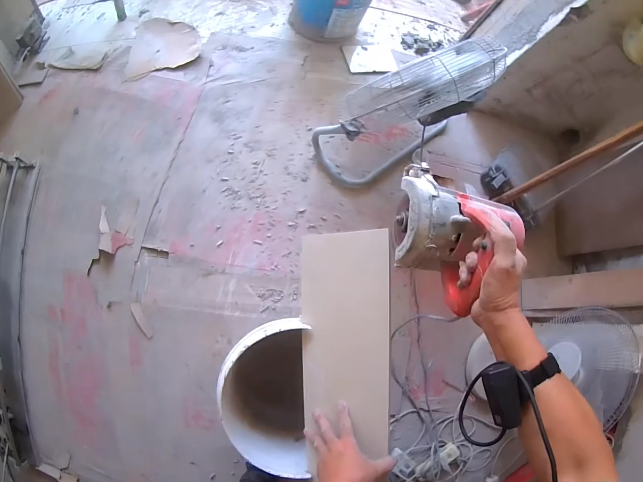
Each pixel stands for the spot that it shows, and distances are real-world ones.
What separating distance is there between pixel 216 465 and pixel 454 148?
1278 mm

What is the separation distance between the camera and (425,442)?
0.86 metres

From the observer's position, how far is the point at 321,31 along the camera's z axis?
3.105 ft

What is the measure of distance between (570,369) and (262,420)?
73.2 centimetres

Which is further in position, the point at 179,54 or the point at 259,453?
the point at 179,54

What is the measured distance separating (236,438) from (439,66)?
3.430 ft

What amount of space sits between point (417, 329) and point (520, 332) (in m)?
0.66

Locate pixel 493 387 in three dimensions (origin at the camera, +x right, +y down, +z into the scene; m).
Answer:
(0.171, 0.150, 0.276)

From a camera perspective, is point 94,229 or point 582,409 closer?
point 582,409

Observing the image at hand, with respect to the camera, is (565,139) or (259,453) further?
(565,139)

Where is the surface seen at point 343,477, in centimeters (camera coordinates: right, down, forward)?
(2.1, 33.6, 37.9)

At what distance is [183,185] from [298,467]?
2.491 feet

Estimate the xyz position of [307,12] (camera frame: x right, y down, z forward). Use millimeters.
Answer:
(-66, -749, 889)

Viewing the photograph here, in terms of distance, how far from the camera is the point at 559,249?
107.0 cm

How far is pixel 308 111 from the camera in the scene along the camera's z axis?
973mm

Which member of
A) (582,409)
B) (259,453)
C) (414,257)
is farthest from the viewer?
(259,453)

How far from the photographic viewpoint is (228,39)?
96.3 cm

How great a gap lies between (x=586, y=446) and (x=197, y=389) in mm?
871

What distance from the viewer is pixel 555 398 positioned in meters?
0.24

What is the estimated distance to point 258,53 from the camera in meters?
0.95

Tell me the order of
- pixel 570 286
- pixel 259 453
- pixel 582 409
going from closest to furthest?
pixel 582 409 < pixel 259 453 < pixel 570 286

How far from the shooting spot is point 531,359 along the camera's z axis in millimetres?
281

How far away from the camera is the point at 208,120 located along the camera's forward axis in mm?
904
